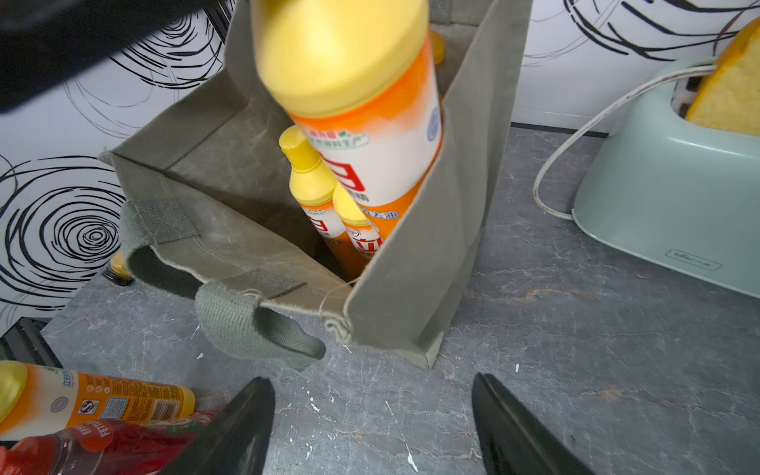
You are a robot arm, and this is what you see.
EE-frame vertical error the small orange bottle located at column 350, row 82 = 0.09 meters up
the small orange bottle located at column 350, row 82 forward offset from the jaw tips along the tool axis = 0.03 meters
